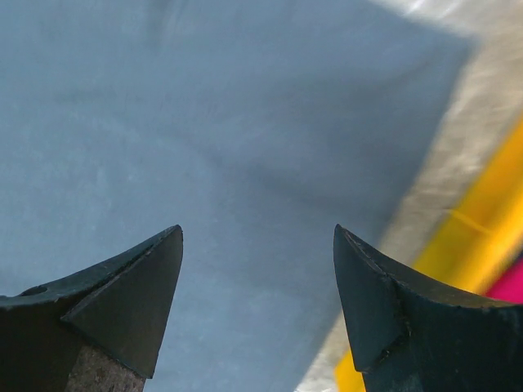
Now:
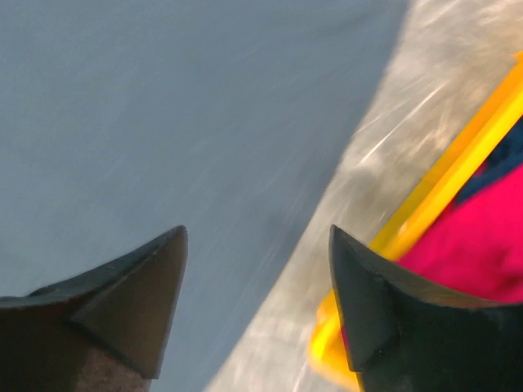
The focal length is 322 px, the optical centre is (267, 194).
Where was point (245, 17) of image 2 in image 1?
[192, 38]
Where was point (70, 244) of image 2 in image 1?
hidden
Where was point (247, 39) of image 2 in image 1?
[199, 69]
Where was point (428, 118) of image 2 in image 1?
[454, 138]
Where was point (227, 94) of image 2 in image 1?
[186, 147]
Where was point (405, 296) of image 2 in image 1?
on the gripper
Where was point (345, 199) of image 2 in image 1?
hidden
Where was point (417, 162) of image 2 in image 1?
[442, 192]
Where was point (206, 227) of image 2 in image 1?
[190, 306]
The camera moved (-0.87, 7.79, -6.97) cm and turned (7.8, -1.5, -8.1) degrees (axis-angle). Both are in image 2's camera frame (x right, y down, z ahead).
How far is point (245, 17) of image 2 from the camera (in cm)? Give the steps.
In image 1: (192, 38)
Lens distortion: small
Corrected for the turn = (192, 38) rotated by (-7.8, 1.5, 8.1) degrees = (223, 82)
Disparity in y = 82 - 17 = 65 px
Pixels from centre = 82 - 194 = -112 px
Depth = (focal length × move down - pixels from centre × move ahead) / disparity = (322 × 7.79 - (-112) × (-6.97)) / 65 = (2508.38 - 780.64) / 65 = 1727.74 / 65 = 26.6 cm
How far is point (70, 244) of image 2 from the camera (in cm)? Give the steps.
In image 1: hidden, so can't triangulate
Depth ≈ 30.1 cm
